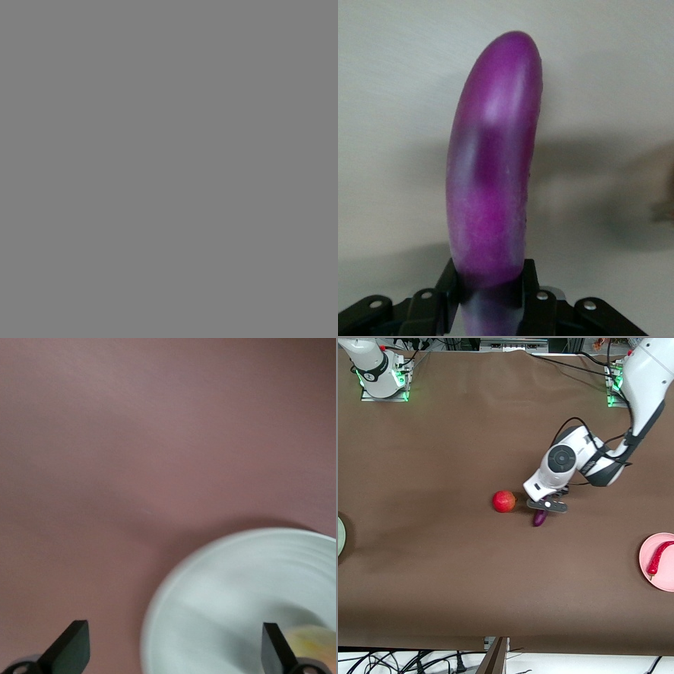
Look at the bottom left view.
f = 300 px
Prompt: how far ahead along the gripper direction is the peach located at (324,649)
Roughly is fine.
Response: Approx. 0.05 metres

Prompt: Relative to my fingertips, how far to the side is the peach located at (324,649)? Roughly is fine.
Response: 0.11 metres right

